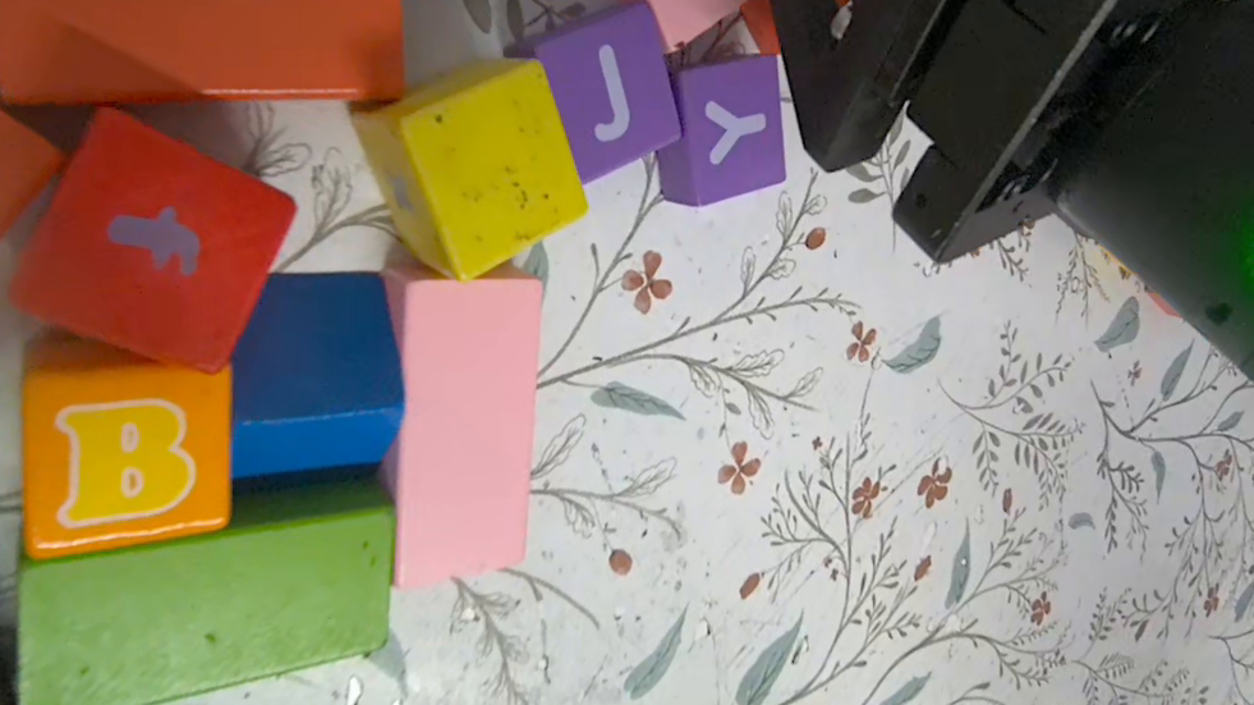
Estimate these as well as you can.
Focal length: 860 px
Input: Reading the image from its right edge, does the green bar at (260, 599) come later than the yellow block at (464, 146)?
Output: yes
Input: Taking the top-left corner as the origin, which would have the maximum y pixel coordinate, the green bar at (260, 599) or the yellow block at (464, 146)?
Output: the green bar
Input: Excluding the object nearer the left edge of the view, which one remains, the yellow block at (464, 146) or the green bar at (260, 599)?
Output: the yellow block
